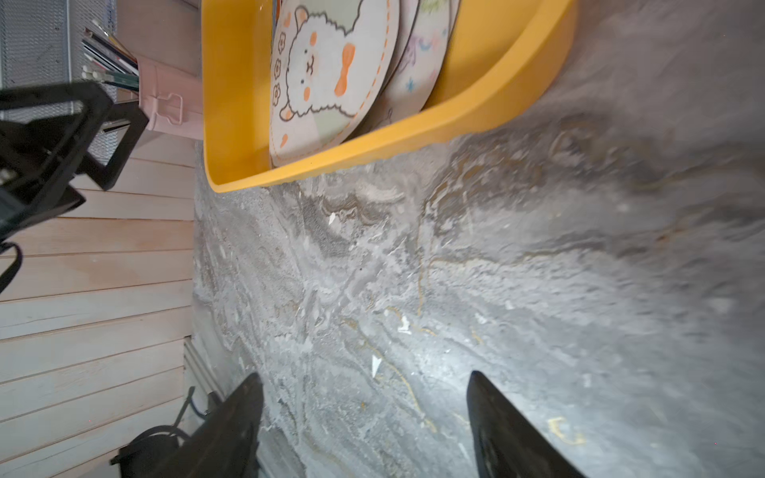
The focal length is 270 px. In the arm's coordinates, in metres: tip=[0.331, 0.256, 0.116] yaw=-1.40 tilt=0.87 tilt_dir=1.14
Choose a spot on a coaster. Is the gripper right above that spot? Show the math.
Coaster: pixel (402, 98)
Spot straight below the gripper: (484, 322)
Gap right in the image ≈ -0.051 m
Gap up in the image ≈ 0.140 m
Image right, in the arm's axes = (cos(yaw), sin(yaw)) = (cos(-1.40), sin(-1.40)) = (0.170, -0.985)
Image up, in the arm's axes = (-sin(yaw), cos(yaw)) = (0.985, 0.170)
Move = gap right · image right + gap up · image up = -0.051 · (0.170, -0.985) + 0.140 · (0.985, 0.170) = (0.129, 0.074) m
New position = tip + move = (0.331, 0.256) + (0.129, 0.074) = (0.460, 0.330) m
Distance to move = √(0.129² + 0.074²) = 0.149 m
Lined up (within 0.02 m)? 0.149 ≥ 0.02, so no
